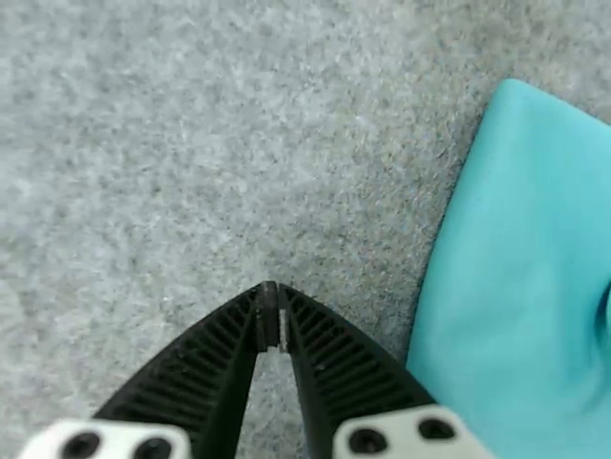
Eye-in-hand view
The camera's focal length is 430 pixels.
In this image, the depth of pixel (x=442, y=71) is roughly thirteen centimetres.
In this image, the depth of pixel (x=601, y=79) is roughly fourteen centimetres.
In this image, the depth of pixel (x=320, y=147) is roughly thirteen centimetres.
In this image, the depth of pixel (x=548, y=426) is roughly fifteen centimetres.
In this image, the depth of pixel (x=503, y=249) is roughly fourteen centimetres.
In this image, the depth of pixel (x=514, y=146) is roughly thirteen centimetres.
